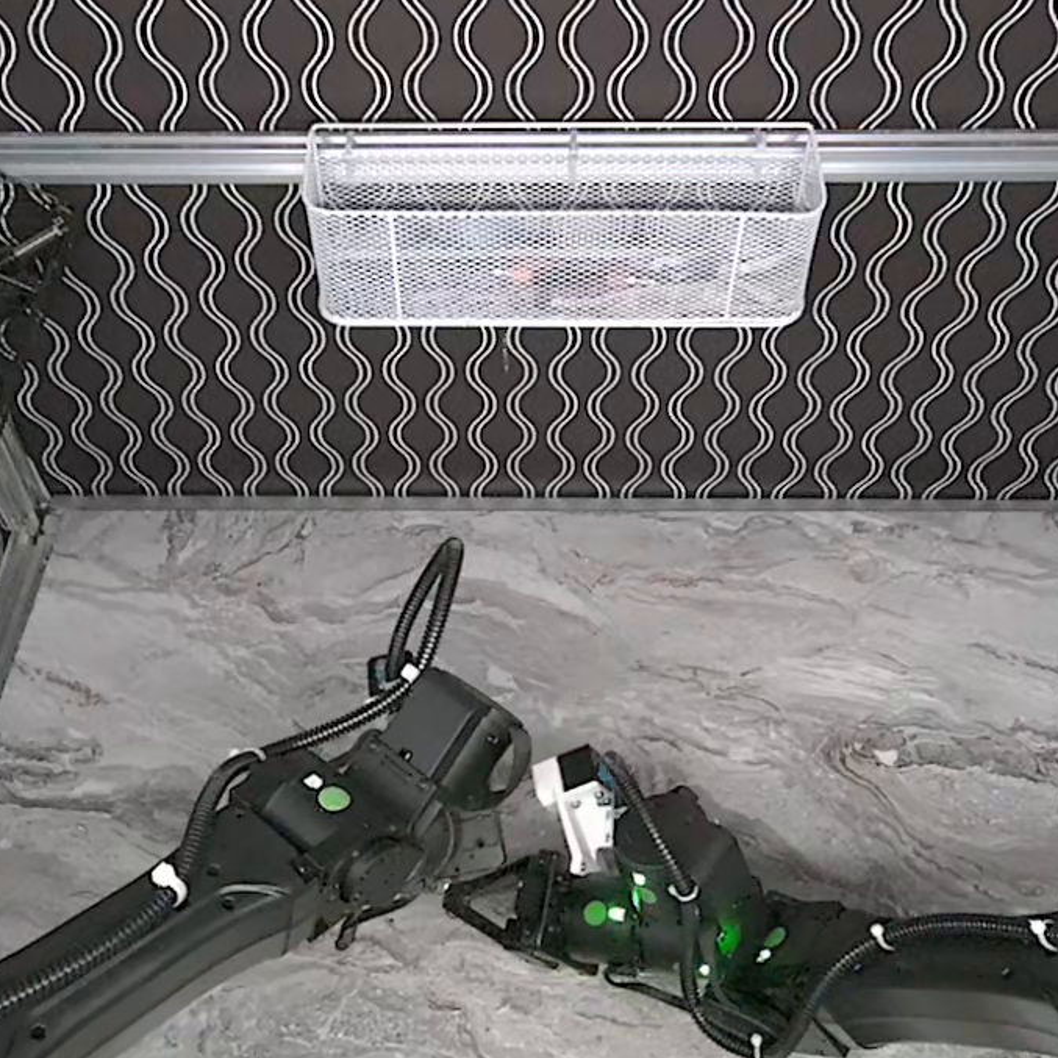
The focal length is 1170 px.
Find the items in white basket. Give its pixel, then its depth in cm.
(554, 286), 90.8 cm
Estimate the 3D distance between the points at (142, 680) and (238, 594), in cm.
12.5
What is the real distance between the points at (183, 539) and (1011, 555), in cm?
84.6
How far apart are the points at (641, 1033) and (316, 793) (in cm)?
42.6
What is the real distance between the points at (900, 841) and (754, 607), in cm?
27.5
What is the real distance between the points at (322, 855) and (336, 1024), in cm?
39.1
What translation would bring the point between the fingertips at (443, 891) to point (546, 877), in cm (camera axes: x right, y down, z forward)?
7.0, -2.7, -8.3
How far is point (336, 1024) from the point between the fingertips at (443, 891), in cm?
16.0
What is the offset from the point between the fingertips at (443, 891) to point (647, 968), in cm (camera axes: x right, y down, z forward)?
13.3, 2.6, -9.3
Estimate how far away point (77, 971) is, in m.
0.472
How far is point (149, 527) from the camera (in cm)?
120.8
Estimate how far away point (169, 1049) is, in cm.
87.4
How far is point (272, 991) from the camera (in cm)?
90.2
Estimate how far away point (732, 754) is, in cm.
103.6
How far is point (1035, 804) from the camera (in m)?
1.009
